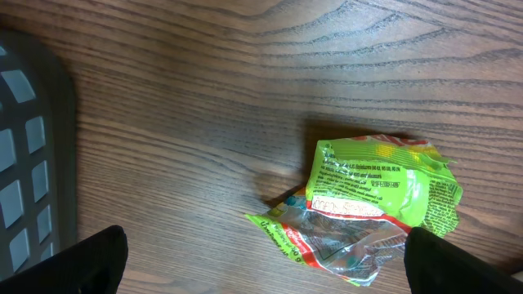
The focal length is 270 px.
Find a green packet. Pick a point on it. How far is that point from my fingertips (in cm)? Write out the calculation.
Where the fingertips would meet: pixel (260, 241), depth ≈ 9.5 cm
Green packet: pixel (384, 189), depth ≈ 16.2 cm
Ahead = object depth − fingertip depth = 16.2 − 9.5 = 6.7 cm
Right of the fingertips ≈ 7.6 cm
Down from the fingertips ≈ -0.8 cm
Total distance = √(ahead² + right² + down²) = √(6.7² + 7.6² + (-0.8)²) = 10.2 cm
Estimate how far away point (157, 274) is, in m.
0.282
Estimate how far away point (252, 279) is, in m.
0.274
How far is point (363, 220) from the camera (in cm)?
19.6
